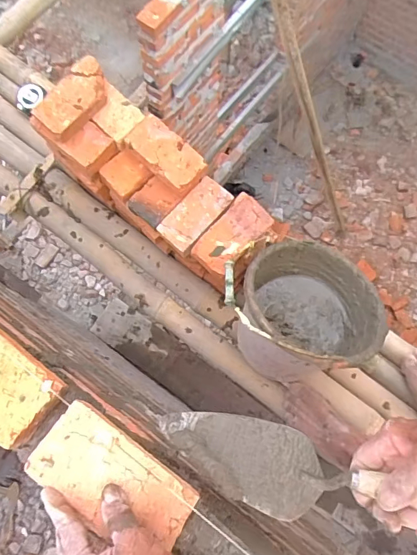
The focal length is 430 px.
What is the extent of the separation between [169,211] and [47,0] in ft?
3.456

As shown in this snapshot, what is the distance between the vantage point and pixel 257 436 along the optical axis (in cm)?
48.2

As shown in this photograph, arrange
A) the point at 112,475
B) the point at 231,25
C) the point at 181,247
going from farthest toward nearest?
1. the point at 231,25
2. the point at 181,247
3. the point at 112,475

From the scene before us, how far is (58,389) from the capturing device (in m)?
0.455

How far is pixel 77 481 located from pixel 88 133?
69.2 cm

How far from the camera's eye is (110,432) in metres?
0.430

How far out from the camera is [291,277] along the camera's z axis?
3.124ft

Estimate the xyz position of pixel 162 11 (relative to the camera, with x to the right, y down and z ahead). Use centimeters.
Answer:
(-16.4, -95.4, 153.9)

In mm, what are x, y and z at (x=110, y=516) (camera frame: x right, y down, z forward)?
(-87, 213, 384)

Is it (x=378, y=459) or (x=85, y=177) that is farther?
(x=85, y=177)

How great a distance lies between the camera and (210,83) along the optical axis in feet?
7.438

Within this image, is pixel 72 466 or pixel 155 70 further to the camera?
pixel 155 70

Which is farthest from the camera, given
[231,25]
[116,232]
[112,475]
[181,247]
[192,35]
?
[231,25]

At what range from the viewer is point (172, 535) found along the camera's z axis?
40.1cm

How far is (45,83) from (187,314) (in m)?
0.761

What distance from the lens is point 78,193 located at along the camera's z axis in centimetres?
108.5

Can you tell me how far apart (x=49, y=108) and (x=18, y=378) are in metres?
0.603

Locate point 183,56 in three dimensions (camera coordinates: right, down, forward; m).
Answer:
(-0.108, -0.967, 1.876)

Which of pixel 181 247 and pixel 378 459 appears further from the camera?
pixel 181 247

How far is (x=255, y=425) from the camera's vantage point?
488 mm

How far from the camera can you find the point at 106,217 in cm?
105.1

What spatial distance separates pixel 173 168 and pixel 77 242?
0.331 metres

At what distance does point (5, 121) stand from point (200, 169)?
25.96 inches
